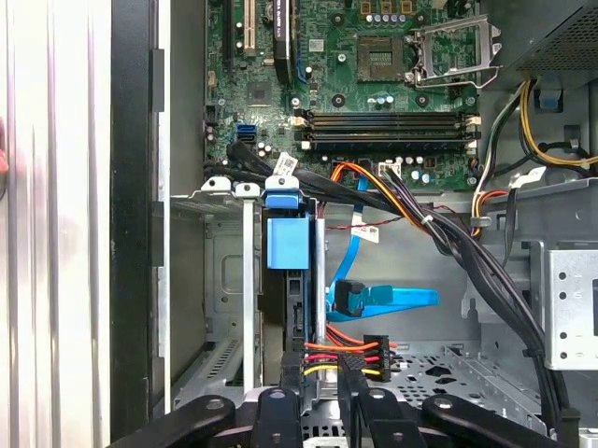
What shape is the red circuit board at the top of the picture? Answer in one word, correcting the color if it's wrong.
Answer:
Green
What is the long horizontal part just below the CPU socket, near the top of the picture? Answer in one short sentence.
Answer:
It is a set of memory slots on the circuit board.
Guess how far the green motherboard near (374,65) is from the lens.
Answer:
Approx. 333 millimeters.
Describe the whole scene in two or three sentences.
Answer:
An open computer case is seen from above, with a circuit board at the top and bundles of black and colored cables running through the metal interior. A bright blue plastic piece sits near the middle, and black gripper parts reach in from the bottom edge. To the left of the case is a pale, ridged surface.
